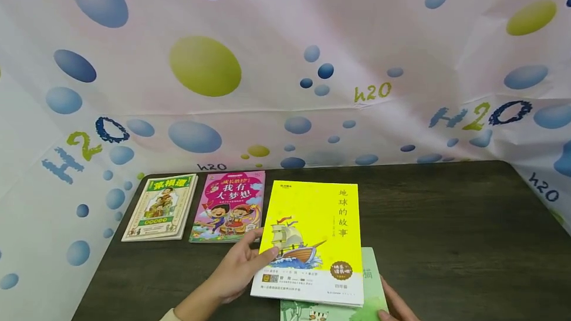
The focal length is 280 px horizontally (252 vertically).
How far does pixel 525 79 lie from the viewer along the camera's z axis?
20.73 inches

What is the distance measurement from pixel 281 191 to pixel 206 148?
269mm

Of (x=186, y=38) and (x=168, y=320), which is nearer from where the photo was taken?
(x=168, y=320)

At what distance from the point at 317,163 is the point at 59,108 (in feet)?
1.94

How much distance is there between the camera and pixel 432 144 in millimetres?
679

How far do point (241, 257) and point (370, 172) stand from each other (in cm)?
46.1

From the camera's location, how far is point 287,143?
26.39 inches

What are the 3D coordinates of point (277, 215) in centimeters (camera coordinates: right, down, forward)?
(-1.5, 11.1, 50.2)

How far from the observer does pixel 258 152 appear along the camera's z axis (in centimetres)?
70.5

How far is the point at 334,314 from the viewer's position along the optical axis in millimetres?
416

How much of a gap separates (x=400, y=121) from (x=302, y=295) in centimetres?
44.1

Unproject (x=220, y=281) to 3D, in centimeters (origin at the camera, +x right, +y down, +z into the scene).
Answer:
(-9.5, 19.5, 39.2)

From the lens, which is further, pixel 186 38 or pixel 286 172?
pixel 286 172

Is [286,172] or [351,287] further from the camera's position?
[286,172]

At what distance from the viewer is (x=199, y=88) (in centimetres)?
52.3

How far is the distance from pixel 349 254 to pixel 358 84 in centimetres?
33.6

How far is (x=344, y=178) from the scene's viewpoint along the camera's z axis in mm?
745

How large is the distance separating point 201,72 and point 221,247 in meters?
0.40

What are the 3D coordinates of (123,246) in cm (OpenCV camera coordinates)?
(-37.1, 21.8, 61.3)

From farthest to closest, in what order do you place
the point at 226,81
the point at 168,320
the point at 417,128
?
the point at 417,128, the point at 226,81, the point at 168,320

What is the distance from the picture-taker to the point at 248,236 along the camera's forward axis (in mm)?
475

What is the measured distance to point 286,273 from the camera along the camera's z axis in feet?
1.40

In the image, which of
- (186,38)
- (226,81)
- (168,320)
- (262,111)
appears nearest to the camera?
(168,320)
